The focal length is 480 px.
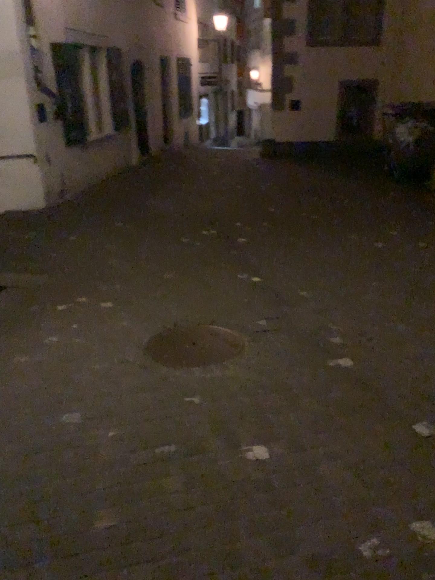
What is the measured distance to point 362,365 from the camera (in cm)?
304

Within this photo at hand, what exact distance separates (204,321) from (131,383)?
106 centimetres

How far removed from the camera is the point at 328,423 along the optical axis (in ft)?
7.98

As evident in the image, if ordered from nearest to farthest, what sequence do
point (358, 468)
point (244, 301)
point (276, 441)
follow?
point (358, 468) → point (276, 441) → point (244, 301)

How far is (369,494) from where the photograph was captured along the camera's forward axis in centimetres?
194

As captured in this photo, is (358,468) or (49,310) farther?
(49,310)

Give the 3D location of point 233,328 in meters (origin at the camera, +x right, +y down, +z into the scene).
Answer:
(0.13, 0.34, 3.68)

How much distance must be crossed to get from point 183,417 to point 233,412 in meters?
0.26

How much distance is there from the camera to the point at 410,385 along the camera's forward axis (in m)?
2.78

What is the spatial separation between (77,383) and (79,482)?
943 millimetres

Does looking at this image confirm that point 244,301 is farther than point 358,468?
Yes

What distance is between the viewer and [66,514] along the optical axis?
1.87 meters

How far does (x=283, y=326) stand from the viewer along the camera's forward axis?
3.67 metres

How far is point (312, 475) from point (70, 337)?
7.27 ft

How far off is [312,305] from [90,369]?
1.88m

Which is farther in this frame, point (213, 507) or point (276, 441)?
point (276, 441)

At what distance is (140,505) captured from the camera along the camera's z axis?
1.90 meters

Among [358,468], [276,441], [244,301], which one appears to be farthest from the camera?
[244,301]

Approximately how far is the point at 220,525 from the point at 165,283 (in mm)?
3152

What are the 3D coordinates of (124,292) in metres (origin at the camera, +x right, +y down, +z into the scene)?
(-0.87, 0.08, 4.59)

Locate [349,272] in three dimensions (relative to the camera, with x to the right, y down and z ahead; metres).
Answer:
(1.30, -0.12, 4.73)

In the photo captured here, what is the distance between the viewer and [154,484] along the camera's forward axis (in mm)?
2016

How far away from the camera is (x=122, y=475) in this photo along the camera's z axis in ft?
6.80
